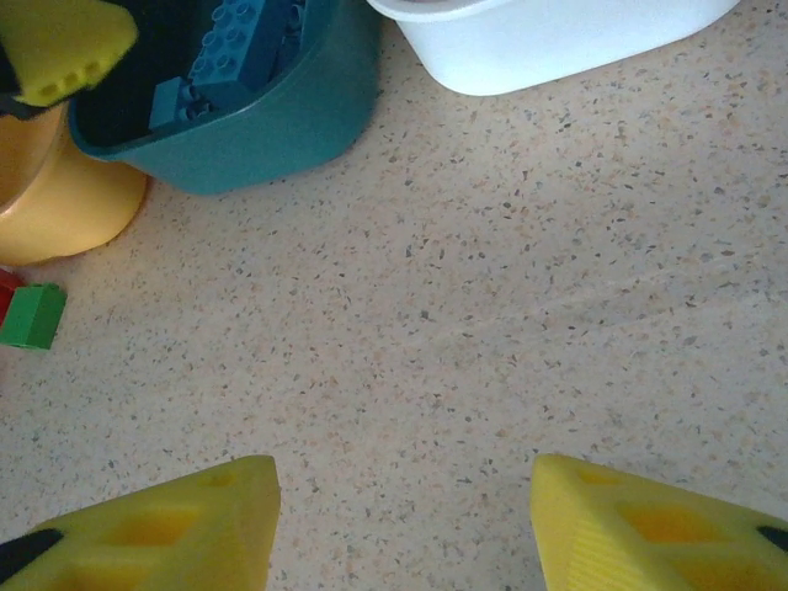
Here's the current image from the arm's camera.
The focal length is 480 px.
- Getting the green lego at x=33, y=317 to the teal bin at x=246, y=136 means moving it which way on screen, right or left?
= right
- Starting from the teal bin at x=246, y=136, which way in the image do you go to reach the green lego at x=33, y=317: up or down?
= down
